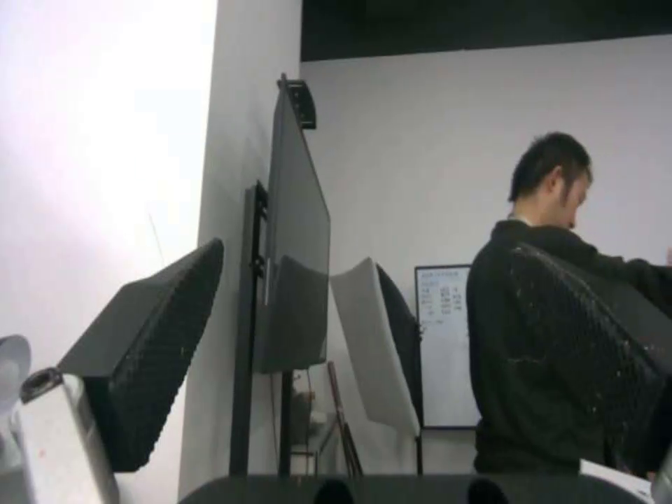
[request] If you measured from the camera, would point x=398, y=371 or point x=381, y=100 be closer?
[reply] point x=398, y=371
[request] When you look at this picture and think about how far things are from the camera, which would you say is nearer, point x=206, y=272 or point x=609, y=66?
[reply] point x=206, y=272
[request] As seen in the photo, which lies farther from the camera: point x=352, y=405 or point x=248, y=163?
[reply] point x=352, y=405
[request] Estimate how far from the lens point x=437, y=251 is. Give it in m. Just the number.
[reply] 2.70
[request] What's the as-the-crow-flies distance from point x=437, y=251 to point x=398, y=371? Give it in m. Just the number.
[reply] 1.35
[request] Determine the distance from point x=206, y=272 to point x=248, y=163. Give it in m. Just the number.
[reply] 1.08
